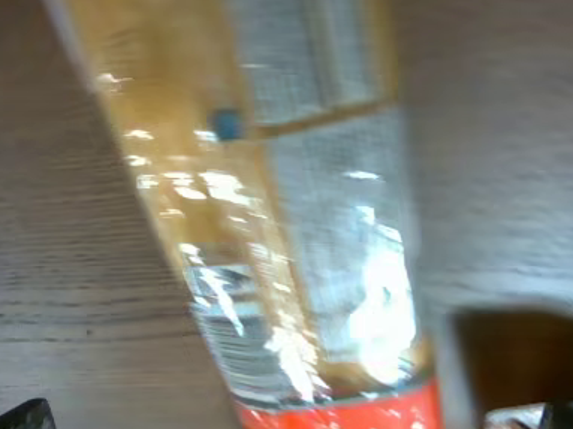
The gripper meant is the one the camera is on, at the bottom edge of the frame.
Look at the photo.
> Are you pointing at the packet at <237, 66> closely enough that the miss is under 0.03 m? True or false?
False.
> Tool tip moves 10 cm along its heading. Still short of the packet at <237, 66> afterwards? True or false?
False.
